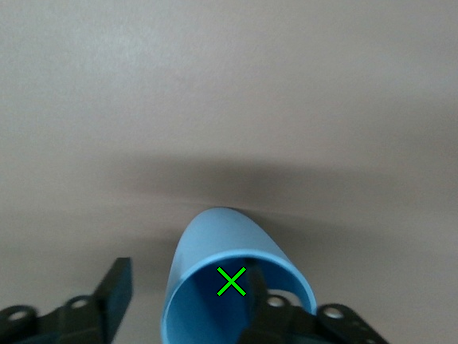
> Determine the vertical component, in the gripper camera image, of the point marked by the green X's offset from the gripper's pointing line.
down 3.9 cm
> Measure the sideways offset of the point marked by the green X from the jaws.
right 3.0 cm
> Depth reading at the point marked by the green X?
23.5 cm
